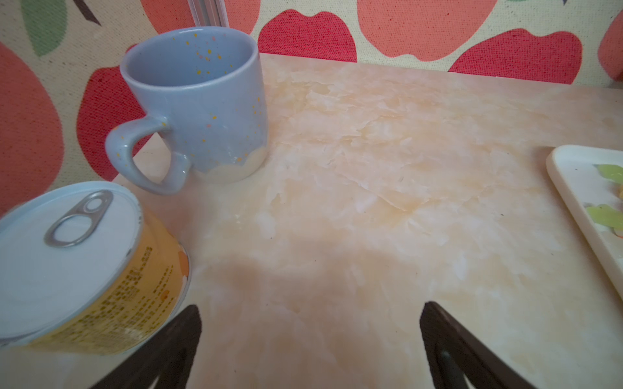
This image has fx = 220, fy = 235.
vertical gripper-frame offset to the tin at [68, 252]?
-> Up 0.017 meters.
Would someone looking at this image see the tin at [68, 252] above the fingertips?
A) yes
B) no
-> A) yes
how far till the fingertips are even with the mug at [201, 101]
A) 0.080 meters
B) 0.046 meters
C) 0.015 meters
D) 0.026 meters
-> A) 0.080 meters
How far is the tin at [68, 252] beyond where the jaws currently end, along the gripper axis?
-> 0.018 meters.
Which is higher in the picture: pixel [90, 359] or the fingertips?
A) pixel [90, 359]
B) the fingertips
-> B) the fingertips
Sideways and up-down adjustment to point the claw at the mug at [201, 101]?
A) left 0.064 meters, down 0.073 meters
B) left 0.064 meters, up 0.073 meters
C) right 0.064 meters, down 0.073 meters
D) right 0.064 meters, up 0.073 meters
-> B) left 0.064 meters, up 0.073 meters
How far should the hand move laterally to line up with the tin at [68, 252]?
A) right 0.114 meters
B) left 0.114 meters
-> B) left 0.114 meters
